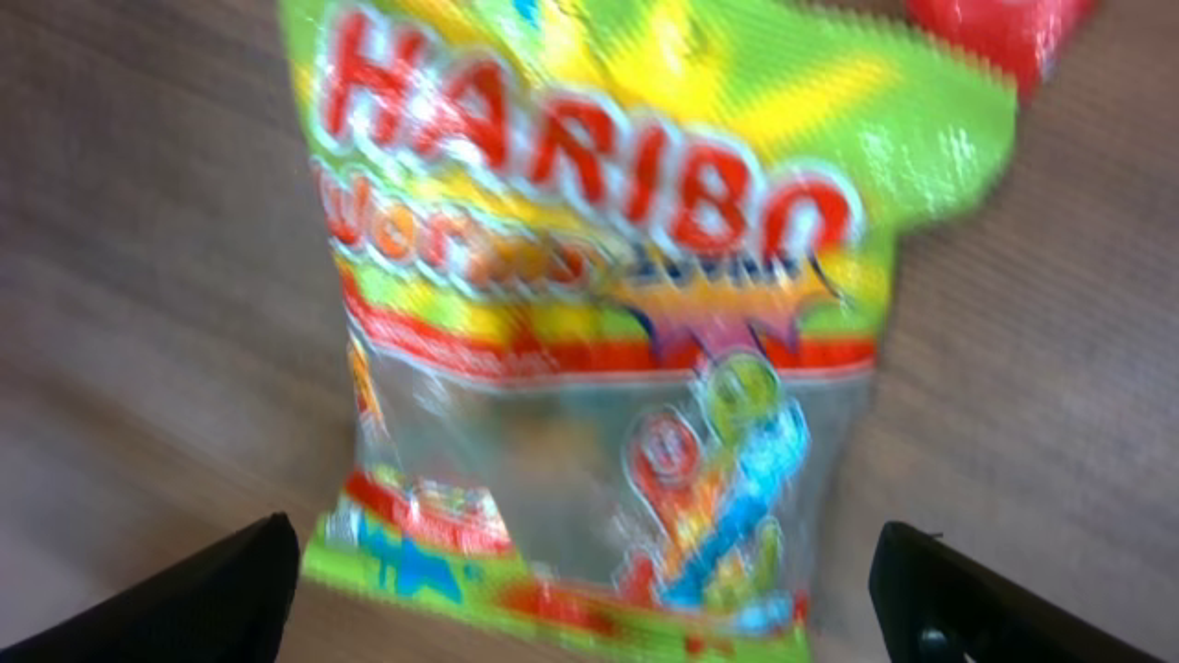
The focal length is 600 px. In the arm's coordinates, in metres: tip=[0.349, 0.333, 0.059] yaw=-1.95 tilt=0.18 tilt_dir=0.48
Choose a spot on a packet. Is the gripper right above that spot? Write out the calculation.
Packet: at (629, 177)
Spot straight below the gripper: (606, 440)
Offset right in the image ~ 0.003 m
Offset up in the image ~ 0.055 m
Image right, in the arm's axes = (cos(yaw), sin(yaw)) = (cos(-1.95), sin(-1.95)) = (-0.370, -0.929)
Image up, in the arm's axes = (-sin(yaw), cos(yaw)) = (0.929, -0.370)
Move = offset right * image right + offset up * image up = 0.003 * (-0.370, -0.929) + 0.055 * (0.929, -0.370) = (0.050, -0.023) m
New position = tip + move = (0.349, 0.333) + (0.050, -0.023) = (0.399, 0.310) m
Length of the move = sqrt(0.050**2 + (-0.023)**2) = 0.055 m
Lined up (within 0.02 m)? 0.055 >= 0.02, so no
